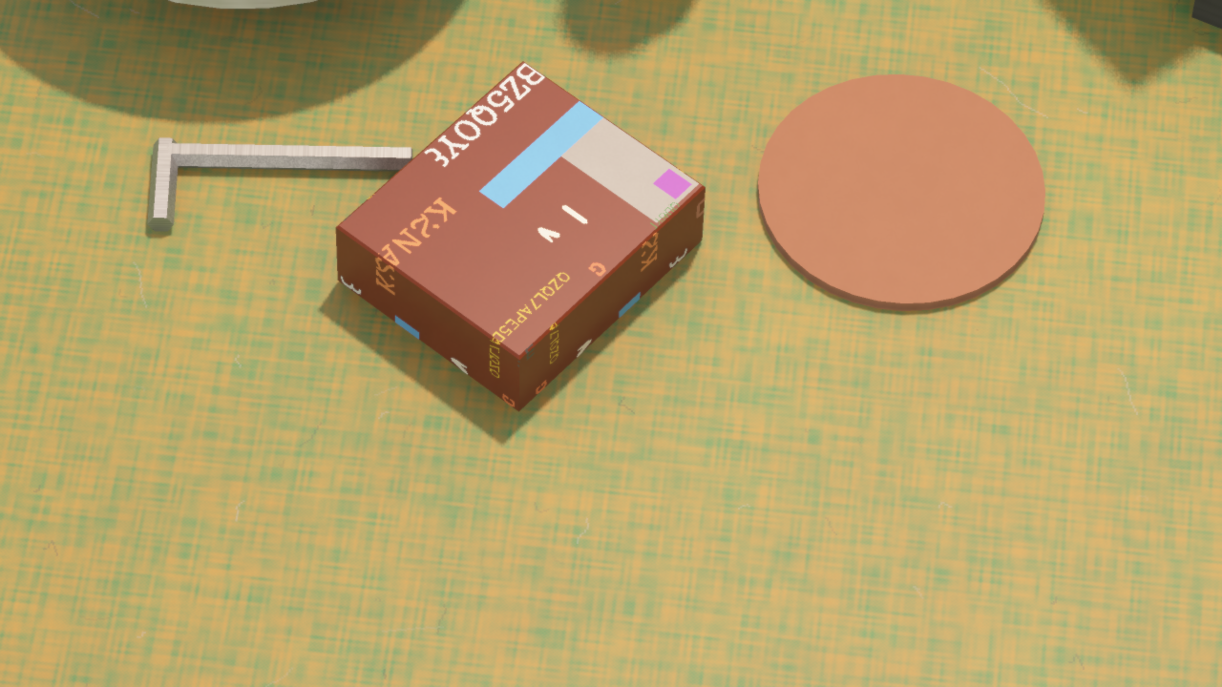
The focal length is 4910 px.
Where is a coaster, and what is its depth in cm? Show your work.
Pixel: (901, 192)
Opposite edges: (759, 178), (1043, 206)
Size in pixels = sqrt((1043 - 759)^2 + (206 - 178)^2) = 285 px
Real size ≈ 8.9 cm
Distance from the camera = focal length * real size / size in pixels = 4910 * 8.9 / 285 = 153.3 cm
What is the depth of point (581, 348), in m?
1.501
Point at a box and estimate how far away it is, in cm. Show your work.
Pixel: (520, 235)
Opposite edges: (412, 333), (626, 132)
Size in pixels = sqrt((626 - 412)^2 + (333 - 132)^2) = 294 px
Real size ≈ 9.2 cm
Distance from the camera = focal length * real size / size in pixels = 4910 * 9.2 / 294 = 153.6 cm
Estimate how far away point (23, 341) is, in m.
1.502
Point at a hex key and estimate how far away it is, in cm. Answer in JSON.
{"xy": [254, 158], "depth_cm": 153.7}
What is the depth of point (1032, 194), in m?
1.538
